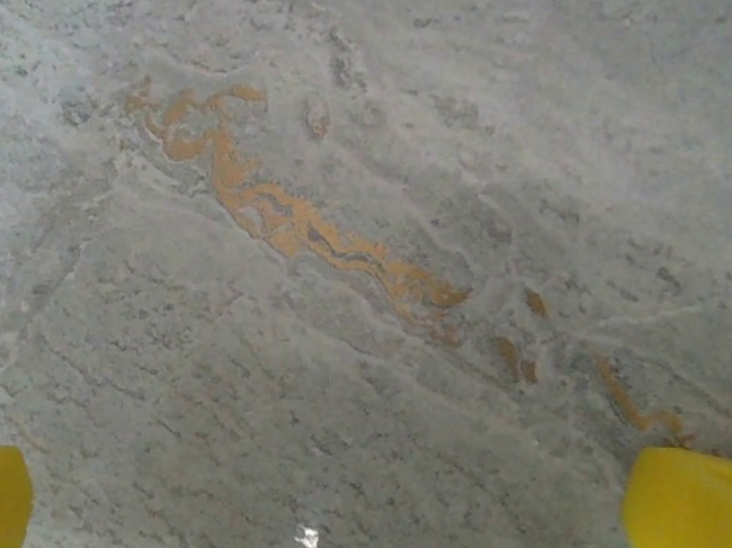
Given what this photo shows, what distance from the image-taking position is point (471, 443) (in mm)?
102

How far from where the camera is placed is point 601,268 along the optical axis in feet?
0.320

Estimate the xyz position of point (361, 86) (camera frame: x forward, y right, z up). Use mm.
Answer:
(103, -1, 32)

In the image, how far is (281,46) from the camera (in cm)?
10.6

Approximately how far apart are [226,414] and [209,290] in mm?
22

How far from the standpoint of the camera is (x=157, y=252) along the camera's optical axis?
0.111m

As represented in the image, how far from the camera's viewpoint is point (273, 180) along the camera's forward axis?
107 mm

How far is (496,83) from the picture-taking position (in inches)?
3.91

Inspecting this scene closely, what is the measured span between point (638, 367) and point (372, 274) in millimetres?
43

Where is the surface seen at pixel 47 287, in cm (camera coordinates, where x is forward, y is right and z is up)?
(11.6, -6.2, -0.3)

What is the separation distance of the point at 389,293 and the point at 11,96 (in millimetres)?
85

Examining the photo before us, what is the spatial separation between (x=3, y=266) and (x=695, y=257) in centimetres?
12.3

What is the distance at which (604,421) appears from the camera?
0.098 metres

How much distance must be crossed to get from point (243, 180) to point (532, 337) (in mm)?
55

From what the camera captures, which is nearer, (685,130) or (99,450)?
(685,130)

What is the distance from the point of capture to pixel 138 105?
111mm

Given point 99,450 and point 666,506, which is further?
point 99,450

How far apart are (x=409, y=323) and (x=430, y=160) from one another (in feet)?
0.089

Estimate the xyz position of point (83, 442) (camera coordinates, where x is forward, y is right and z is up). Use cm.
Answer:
(11.5, -5.4, -3.2)

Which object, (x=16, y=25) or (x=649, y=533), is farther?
(x=16, y=25)

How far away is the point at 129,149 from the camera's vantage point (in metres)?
0.112
